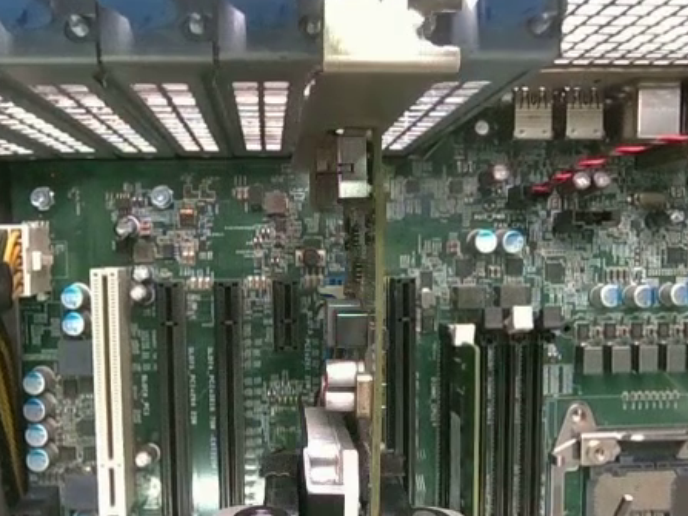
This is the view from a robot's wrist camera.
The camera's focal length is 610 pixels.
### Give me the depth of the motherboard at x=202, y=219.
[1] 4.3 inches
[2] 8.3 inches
[2]

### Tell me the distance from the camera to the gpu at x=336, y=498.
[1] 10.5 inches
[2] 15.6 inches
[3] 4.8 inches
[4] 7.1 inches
[3]

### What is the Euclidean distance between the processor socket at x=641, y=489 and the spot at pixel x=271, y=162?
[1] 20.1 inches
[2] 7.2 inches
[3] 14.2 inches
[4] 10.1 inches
[2]

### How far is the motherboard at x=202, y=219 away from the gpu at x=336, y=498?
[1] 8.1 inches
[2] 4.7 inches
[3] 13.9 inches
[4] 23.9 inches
[2]

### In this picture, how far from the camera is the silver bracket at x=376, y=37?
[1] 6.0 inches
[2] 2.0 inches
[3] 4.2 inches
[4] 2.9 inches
[3]

